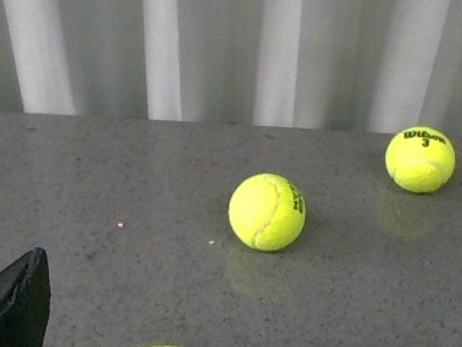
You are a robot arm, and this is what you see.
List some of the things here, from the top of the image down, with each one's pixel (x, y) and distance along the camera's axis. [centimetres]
- yellow tennis ball: [420, 159], 57.4 cm
- yellow tennis ball: [266, 211], 47.9 cm

